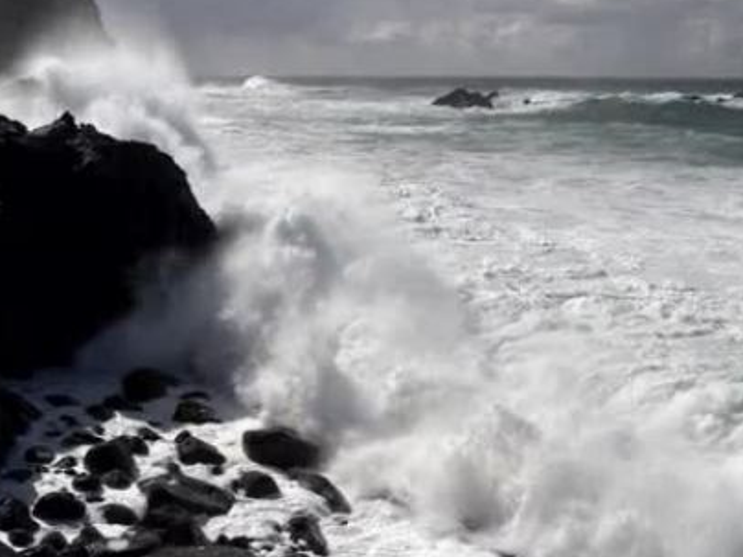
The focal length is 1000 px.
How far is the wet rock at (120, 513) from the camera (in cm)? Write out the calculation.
Edge pixels: (99, 512), (137, 517)
Real span ≈ 32.0 cm
Apparent span = √((137 - 99)² + (517 - 512)²) = 38 px
Depth = focal length × real span / apparent span = 1000 × 32.0 / 38 = 842.1 cm
